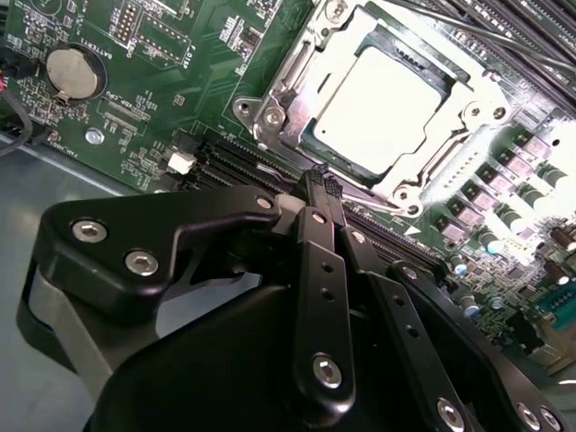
**Question:** At what distance from the camera does the thin metal lever located at column 372, row 204 appear, in mm? Roughly is fine.
**Answer:** 177 millimeters

**Question:** what's the real distance the cpu cover located at column 271, row 111 to the surface at column 554, row 206
I need it in mm. Roughly is fine.
**Answer:** 146 millimeters

**Question:** Can you estimate how far the surface at column 316, row 75 is from the thin metal lever located at column 372, row 204, in mm? Roughly is fine.
**Answer:** 67 millimeters

**Question:** Identify whichever of the surface at column 554, row 206 and the cpu cover located at column 271, row 111 lies farther from the camera.
**Answer:** The surface at column 554, row 206

**Question:** Tell me which of the surface at column 428, row 285 and the surface at column 316, row 75 sits nearer to the lens.
**Answer:** The surface at column 428, row 285

